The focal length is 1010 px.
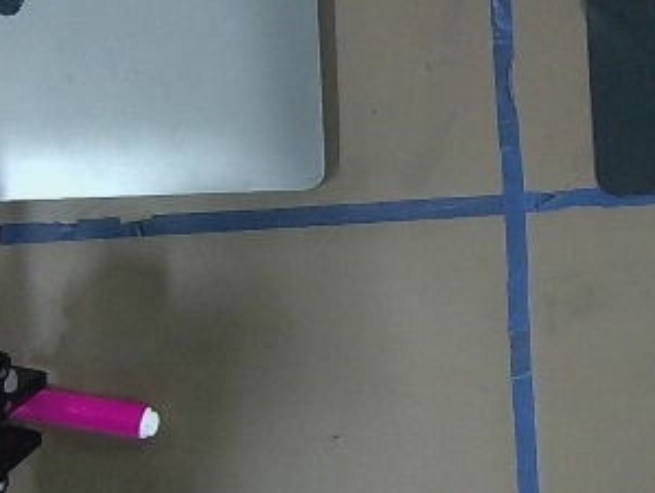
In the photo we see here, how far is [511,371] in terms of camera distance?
49.3cm

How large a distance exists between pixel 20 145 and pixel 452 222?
0.692ft

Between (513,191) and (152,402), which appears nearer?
(513,191)

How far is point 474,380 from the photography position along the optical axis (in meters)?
0.495

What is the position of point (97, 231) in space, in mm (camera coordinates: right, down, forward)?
(-111, -8, 512)

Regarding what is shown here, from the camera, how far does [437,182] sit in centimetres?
48.9

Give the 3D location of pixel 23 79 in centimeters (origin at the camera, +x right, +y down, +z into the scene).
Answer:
(-14.4, -8.0, 50.4)

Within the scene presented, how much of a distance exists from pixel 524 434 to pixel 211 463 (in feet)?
0.514

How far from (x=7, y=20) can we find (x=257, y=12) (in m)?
0.119

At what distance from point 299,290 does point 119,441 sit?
0.388ft

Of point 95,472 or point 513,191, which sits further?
point 95,472

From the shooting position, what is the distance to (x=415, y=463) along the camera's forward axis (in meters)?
0.503

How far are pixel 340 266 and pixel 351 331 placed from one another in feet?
0.108

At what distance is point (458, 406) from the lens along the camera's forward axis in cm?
49.8

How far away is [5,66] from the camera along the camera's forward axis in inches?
19.87

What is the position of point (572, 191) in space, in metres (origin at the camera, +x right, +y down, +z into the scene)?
(0.119, -0.027, 0.480)

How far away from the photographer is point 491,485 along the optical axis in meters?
0.499

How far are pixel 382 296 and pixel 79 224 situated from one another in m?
0.152

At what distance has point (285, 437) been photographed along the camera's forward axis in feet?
1.674

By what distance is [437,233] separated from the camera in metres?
0.491
